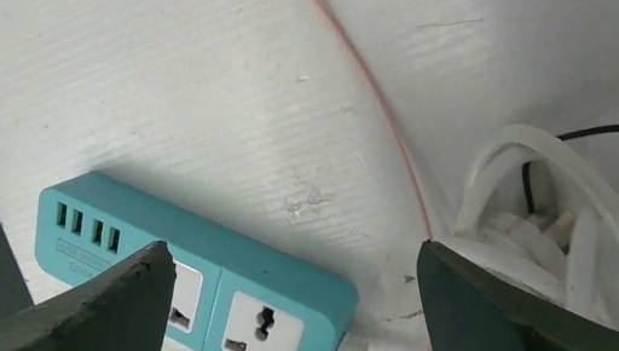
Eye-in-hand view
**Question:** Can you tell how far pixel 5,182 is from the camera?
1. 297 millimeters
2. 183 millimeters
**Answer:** 1

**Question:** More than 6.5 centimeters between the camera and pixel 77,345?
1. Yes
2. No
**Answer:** 1

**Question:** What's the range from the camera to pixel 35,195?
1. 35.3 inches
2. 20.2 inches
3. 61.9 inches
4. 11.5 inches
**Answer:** 4

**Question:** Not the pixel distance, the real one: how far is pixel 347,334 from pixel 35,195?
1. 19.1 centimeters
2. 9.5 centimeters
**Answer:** 1

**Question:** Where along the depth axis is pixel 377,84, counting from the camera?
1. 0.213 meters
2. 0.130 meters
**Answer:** 1

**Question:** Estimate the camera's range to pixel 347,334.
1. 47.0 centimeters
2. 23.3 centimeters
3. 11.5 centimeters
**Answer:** 2

